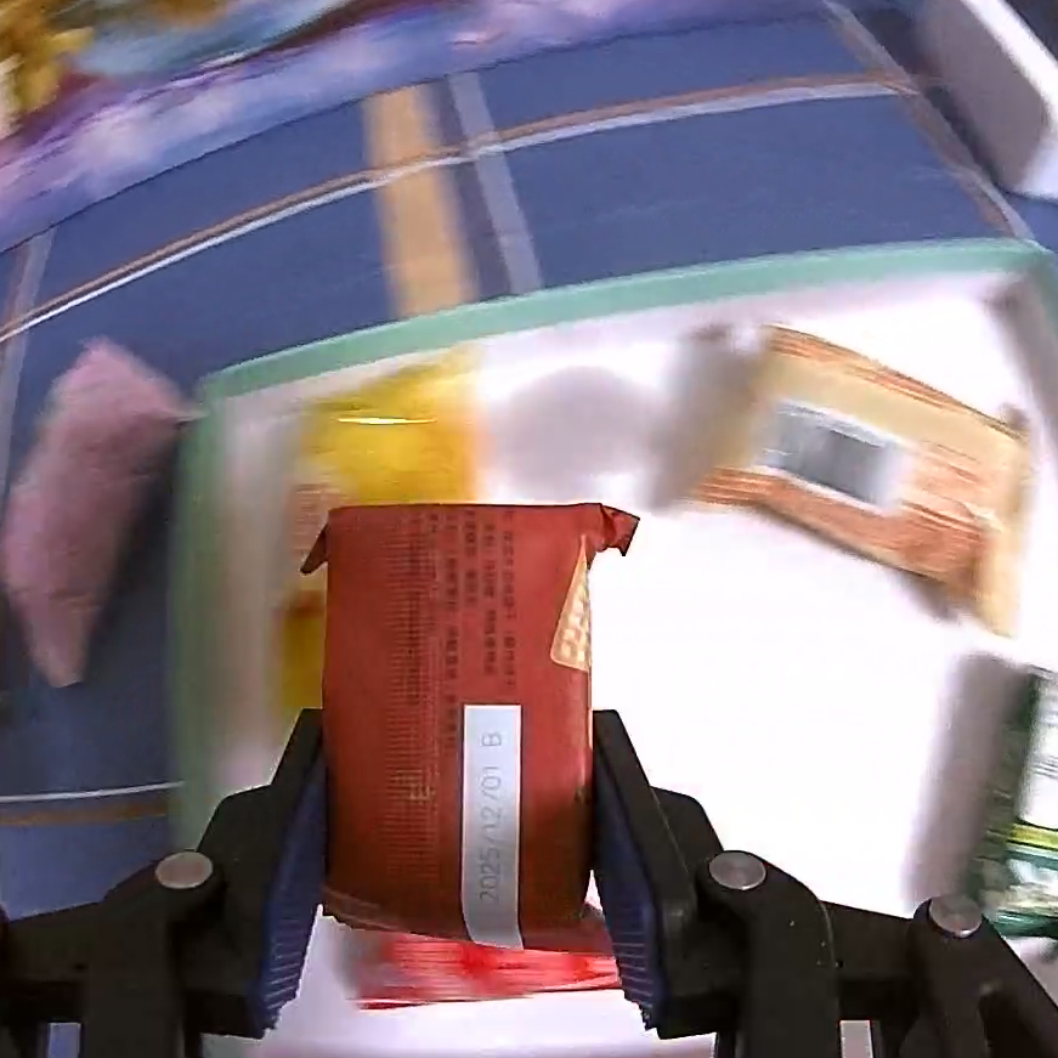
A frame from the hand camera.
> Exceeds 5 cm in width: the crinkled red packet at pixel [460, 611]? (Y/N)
N
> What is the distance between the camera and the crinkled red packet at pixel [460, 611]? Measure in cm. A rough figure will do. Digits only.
11
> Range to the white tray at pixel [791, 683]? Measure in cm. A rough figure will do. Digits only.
19
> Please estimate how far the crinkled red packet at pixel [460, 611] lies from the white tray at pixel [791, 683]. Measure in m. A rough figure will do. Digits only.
0.13
